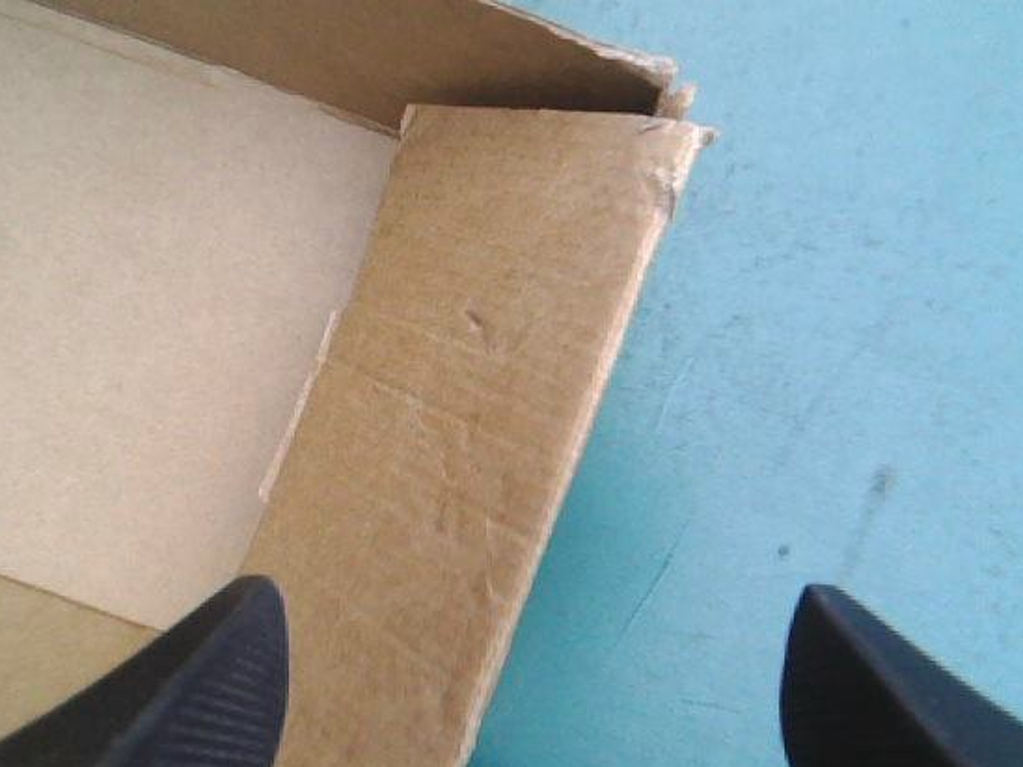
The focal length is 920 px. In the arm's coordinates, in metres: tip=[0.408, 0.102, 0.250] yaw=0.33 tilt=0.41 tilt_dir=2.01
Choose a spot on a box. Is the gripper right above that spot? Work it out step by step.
Box: at (289, 269)
Where the gripper would land: (542, 587)
Error right in the image ≈ -0.084 m
Error up in the image ≈ 0.081 m
Image right, in the arm's axes = (cos(yaw), sin(yaw)) = (cos(0.33), sin(0.33)) = (0.946, 0.324)
Image up, in the arm's axes = (-sin(yaw), cos(yaw)) = (-0.324, 0.946)
Move = error right * image right + error up * image up = -0.084 * (0.946, 0.324) + 0.081 * (-0.324, 0.946) = (-0.106, 0.049) m
Target = tip + move = (0.408, 0.102) + (-0.106, 0.049) = (0.302, 0.151) m
Distance to move = sqrt((-0.106)^2 + 0.049^2) = 0.117 m
Lined up (within 0.02 m)? 0.117 >= 0.02, so no
